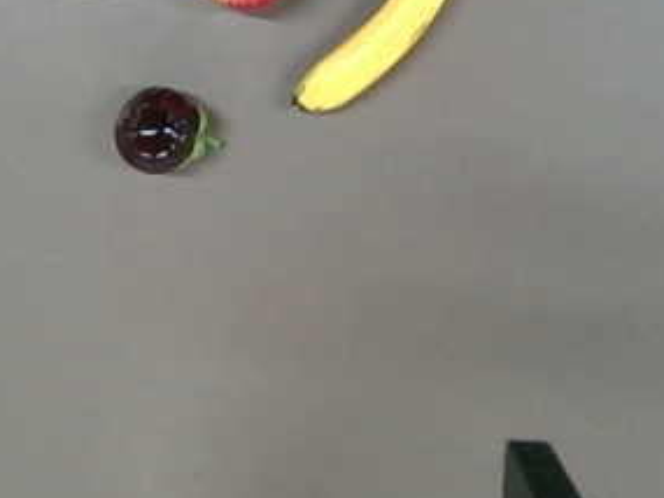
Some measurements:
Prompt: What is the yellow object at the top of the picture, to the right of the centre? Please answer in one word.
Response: Banana

Prompt: Please determine how far apart pixel (655, 422) and pixel (378, 261) are. Use cm. No need to be exact. Spell it out.
Response: Twenty-five centimetres.

Prompt: How far does the banana at (399, 1) sit from pixel (173, 434) in cm? No need to be exact. Spell it out.
Response: Thirty-seven centimetres.

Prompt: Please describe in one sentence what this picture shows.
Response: The picture shows a plain grey surface with a yellow banana, a round, glossy dark purple item with a green stem, and part of a red object at the top edge, while a dark gripper part is visible at the lower right.

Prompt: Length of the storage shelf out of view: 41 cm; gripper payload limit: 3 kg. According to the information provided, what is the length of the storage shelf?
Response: 41 cm

Prompt: Let me know whether the banana at (399, 1) is farther from the camera than 40 centimetres.
Response: Yep.

Prompt: Give the depth of pixel (378, 261) relative to the camera. Use cm. No need to be exact. Spell it out.
Response: Sixty-nine centimetres.

